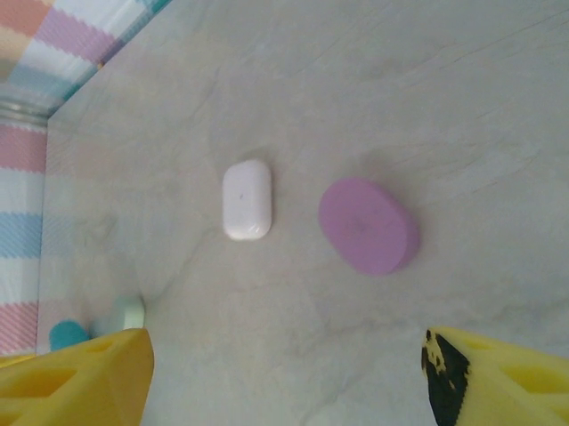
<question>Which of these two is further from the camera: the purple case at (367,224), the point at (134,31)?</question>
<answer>The point at (134,31).</answer>
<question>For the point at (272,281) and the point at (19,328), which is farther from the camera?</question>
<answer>The point at (19,328).</answer>
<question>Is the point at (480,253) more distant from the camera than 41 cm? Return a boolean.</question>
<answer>False</answer>
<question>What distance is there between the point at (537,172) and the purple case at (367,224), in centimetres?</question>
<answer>8.0 cm.</answer>
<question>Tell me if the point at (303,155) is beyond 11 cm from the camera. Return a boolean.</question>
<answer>True</answer>
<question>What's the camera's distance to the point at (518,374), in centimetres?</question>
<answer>7.0 cm.</answer>
